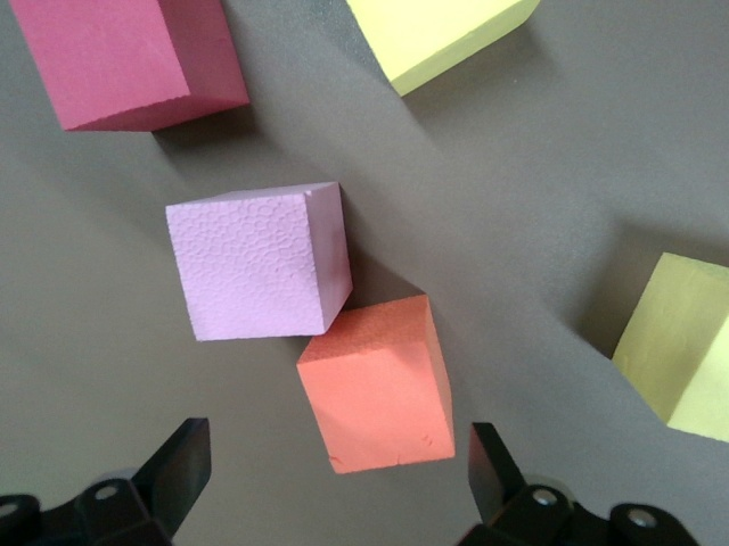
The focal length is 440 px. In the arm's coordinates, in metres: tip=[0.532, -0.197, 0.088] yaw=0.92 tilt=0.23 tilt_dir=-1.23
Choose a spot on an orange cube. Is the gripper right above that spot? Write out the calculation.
Orange cube: at (381, 383)
Where the gripper would land: (354, 395)
Offset right in the picture ≈ 0.012 m
Offset up in the picture ≈ 0.007 m
Picture right, in the arm's axes = (cos(yaw), sin(yaw)) = (cos(0.92), sin(0.92)) = (0.606, 0.796)
Picture up, in the arm's axes = (-sin(yaw), cos(yaw)) = (-0.796, 0.606)
Move = offset right · picture right + offset up · picture up = 0.012 · (0.606, 0.796) + 0.007 · (-0.796, 0.606) = (0.002, 0.014) m
Target = tip + move = (0.532, -0.197) + (0.002, 0.014) = (0.534, -0.183) m
Distance to move = √(0.002² + 0.014²) = 0.014 m
Lined up (within 0.02 m)? 0.014 < 0.02, so yes
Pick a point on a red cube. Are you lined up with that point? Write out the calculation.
Red cube: at (125, 58)
Where the gripper would land: (354, 395)
Offset right in the picture ≈ -0.084 m
Offset up in the picture ≈ 0.142 m
Picture right, in the arm's axes = (cos(yaw), sin(yaw)) = (cos(0.92), sin(0.92)) = (0.606, 0.796)
Picture up, in the arm's axes = (-sin(yaw), cos(yaw)) = (-0.796, 0.606)
Move = offset right · picture right + offset up · picture up = -0.084 · (0.606, 0.796) + 0.142 · (-0.796, 0.606) = (-0.164, 0.019) m
Target = tip + move = (0.532, -0.197) + (-0.164, 0.019) = (0.368, -0.178) m
Distance to move = √((-0.164)² + 0.019²) = 0.165 m
Lined up (within 0.02 m)? 0.165 ≥ 0.02, so no
